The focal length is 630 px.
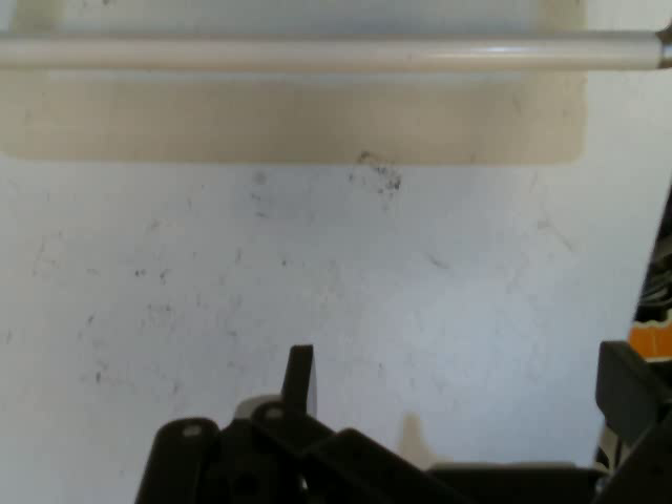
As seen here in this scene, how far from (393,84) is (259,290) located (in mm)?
168

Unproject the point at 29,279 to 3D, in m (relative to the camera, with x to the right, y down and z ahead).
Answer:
(-0.198, 0.018, 0.413)

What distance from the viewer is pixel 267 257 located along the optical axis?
0.412 m

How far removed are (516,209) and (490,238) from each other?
26mm

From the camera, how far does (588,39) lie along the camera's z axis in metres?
0.318

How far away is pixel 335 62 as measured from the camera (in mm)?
321

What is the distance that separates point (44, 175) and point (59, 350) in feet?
0.388

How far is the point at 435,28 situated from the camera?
0.447 metres

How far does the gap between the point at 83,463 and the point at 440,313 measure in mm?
235

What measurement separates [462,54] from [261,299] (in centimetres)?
19.2

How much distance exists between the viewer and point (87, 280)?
41.2 centimetres

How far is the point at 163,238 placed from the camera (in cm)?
41.7

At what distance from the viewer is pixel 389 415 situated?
1.266ft

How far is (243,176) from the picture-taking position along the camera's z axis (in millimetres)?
426

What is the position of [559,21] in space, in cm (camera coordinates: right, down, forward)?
(15.4, -16.0, 44.5)

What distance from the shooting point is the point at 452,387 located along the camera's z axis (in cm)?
38.9

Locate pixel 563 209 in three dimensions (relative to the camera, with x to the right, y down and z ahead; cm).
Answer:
(14.7, -2.7, 41.4)

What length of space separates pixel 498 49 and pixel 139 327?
0.877ft
